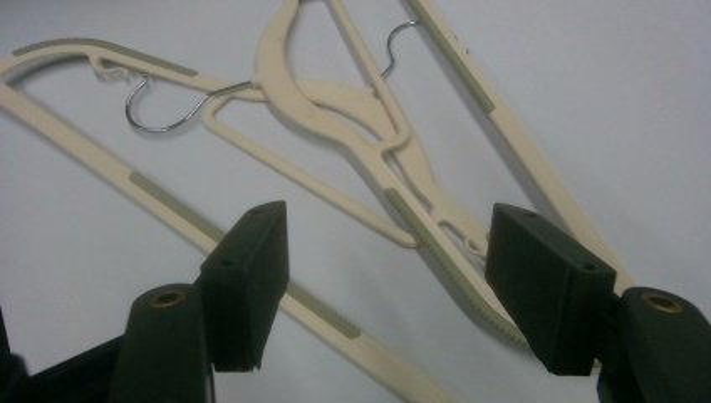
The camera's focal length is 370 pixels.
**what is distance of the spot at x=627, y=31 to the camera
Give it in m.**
0.247 m

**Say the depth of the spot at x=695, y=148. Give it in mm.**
204 mm

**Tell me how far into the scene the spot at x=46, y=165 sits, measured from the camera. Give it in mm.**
205 mm

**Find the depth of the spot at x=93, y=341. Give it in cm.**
16.3 cm

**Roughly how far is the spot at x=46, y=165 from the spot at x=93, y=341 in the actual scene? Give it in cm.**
11.0 cm

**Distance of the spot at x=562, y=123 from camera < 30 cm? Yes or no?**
yes

